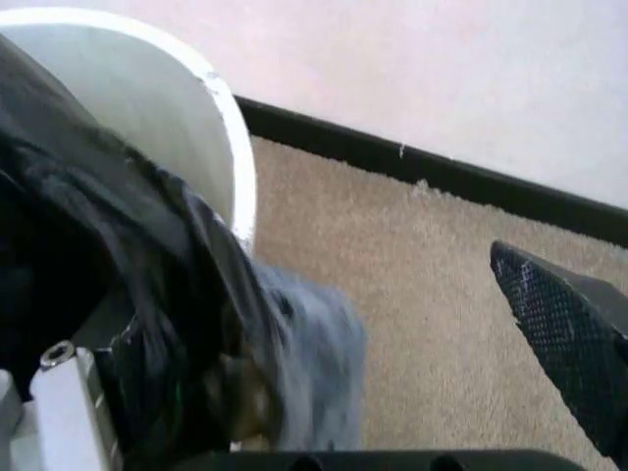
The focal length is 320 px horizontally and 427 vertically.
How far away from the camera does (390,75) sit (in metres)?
0.44

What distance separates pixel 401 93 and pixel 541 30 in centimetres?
16.5

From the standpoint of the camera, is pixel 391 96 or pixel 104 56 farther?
pixel 391 96

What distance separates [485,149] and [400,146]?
0.12 metres

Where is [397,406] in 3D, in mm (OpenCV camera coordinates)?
(103, 152, 380)

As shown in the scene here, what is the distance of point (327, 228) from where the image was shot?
0.49 meters

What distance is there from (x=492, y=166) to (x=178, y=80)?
18.21 inches

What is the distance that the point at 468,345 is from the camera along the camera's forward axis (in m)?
0.42

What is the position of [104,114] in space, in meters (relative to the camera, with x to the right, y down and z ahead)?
(-0.164, -0.073, 0.249)

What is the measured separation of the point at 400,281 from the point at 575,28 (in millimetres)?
297

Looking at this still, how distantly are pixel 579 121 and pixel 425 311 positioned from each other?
27.2 cm

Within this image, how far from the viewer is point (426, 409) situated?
0.38 m

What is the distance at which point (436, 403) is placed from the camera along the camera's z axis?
1.258 feet

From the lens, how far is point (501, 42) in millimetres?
378

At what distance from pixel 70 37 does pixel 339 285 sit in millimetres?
348

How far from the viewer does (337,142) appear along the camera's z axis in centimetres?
53.6

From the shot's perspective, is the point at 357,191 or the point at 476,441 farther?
the point at 357,191

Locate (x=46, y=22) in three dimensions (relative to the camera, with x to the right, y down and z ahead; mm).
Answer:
(-180, -110, 214)

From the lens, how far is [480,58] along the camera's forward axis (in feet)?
1.30

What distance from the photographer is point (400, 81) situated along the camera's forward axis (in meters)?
0.44

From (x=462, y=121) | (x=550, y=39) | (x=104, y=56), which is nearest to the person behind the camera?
(x=104, y=56)

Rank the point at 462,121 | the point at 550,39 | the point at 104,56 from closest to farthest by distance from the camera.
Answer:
the point at 104,56, the point at 550,39, the point at 462,121

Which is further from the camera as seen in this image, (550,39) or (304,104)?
(304,104)
